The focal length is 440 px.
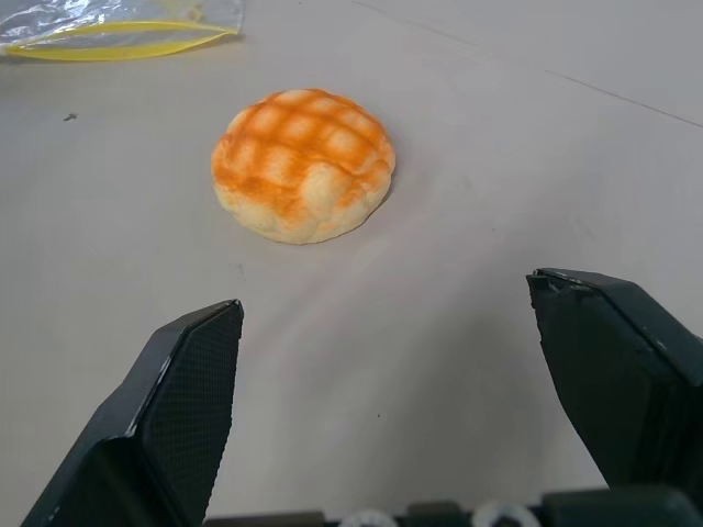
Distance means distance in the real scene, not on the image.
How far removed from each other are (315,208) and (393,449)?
0.108 meters

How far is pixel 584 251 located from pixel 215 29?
279 mm

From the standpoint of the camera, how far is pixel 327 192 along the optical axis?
0.199 meters

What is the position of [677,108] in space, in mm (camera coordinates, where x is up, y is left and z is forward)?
(93, -197, 254)

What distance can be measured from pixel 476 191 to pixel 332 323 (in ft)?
0.337

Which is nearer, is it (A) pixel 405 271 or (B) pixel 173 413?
(B) pixel 173 413

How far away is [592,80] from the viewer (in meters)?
0.268

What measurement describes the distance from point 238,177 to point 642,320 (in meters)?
0.176

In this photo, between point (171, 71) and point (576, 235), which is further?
point (171, 71)

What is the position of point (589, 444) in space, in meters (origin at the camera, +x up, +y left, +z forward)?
(-0.033, -0.044, 0.077)

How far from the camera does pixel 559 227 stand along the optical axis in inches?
8.26

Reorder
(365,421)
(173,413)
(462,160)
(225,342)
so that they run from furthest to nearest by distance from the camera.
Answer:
(462,160) → (365,421) → (225,342) → (173,413)

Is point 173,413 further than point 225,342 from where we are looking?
No

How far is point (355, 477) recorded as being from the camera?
0.155 meters

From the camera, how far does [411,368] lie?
176 mm

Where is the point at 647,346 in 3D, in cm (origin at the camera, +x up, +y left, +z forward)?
(-1.2, -4.5, 6.3)

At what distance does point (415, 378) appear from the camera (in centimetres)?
17.4

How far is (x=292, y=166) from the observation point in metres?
0.198

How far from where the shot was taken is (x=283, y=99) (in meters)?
0.218

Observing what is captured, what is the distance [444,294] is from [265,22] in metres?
0.235

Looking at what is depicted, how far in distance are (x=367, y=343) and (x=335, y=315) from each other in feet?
0.065

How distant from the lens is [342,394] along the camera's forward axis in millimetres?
173

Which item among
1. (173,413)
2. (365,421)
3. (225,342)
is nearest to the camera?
(173,413)
